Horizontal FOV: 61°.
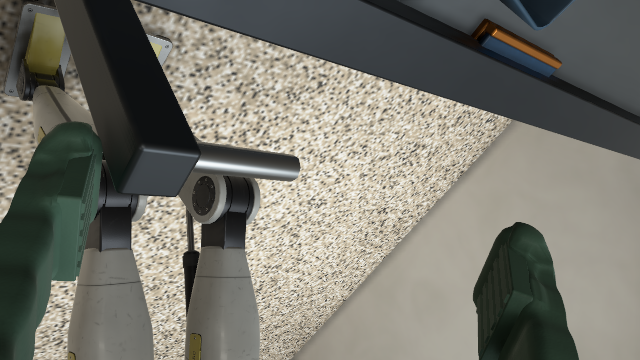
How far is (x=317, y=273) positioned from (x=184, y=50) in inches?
57.19

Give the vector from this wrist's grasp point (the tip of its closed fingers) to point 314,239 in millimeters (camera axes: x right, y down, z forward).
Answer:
(-16, 236, 2079)

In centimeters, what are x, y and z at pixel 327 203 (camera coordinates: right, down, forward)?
(2.9, 9.1, 209.4)

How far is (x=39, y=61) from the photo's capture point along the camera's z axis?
1.098 meters

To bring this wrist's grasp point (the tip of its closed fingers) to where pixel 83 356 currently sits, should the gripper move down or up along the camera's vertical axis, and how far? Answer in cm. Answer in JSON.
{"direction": "down", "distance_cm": 22.1}

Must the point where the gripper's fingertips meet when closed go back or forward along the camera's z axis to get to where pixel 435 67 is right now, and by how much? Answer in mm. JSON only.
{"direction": "forward", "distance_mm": 176}

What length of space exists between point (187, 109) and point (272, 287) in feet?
3.881

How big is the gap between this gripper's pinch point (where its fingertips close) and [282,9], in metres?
0.130

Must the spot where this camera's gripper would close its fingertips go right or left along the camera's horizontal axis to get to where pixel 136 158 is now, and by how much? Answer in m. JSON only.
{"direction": "left", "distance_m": 0.044}

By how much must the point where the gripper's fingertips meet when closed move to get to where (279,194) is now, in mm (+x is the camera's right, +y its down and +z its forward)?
(-136, 39, 1729)

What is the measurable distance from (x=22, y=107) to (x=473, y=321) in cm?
190.5

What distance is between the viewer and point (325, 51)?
297 millimetres

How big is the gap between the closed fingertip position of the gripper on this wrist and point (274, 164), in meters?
0.023

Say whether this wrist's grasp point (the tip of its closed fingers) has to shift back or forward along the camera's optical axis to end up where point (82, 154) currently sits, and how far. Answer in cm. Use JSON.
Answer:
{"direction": "back", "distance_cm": 2.7}

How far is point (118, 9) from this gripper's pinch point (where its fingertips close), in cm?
9.9

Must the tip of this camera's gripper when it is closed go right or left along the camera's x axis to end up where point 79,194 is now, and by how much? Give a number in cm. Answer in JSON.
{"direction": "left", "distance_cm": 5.2}

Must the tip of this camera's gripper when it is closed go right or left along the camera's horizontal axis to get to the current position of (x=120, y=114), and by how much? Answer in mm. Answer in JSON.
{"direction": "left", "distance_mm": 51}

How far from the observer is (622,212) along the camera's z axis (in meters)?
1.943

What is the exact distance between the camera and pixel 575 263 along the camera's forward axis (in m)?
2.048

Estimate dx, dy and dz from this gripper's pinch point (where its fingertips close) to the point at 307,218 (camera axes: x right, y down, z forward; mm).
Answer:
(-42, 138, 1932)
